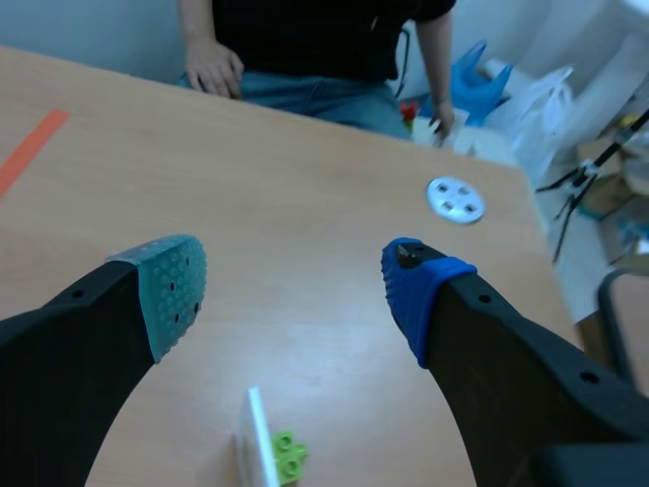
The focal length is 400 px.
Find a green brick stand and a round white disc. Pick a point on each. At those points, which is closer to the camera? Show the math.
Green brick stand: at (287, 455), depth: about 27.6 cm
Round white disc: at (456, 199), depth: about 51.6 cm
Compare the depths: 27.6 < 51.6
Closer: green brick stand
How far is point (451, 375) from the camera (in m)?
0.095
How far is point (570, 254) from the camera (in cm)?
183.3
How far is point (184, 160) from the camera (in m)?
0.446
